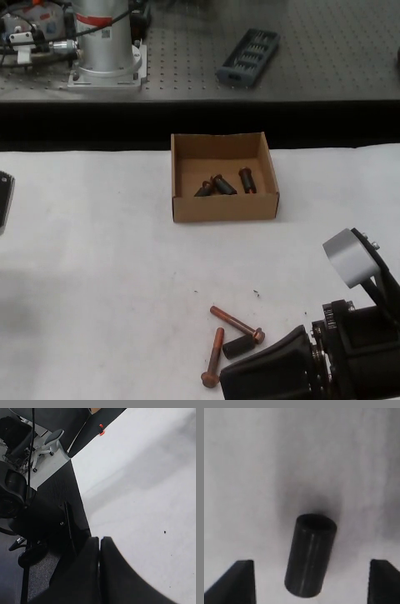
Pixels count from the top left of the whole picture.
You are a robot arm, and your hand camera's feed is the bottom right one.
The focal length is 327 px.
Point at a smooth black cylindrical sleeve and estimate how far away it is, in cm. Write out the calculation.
Location: (309, 555)
Edges: (300, 596), (319, 513)
Size in the image = √((319 - 300)² + (596 - 513)²) = 85 px
Real size ≈ 3.7 cm
Depth = focal length · real size / size in the image = 327 · 3.7 / 85 = 14.2 cm
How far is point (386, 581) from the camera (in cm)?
9.7
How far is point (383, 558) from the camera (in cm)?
15.8
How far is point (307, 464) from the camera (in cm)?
14.5
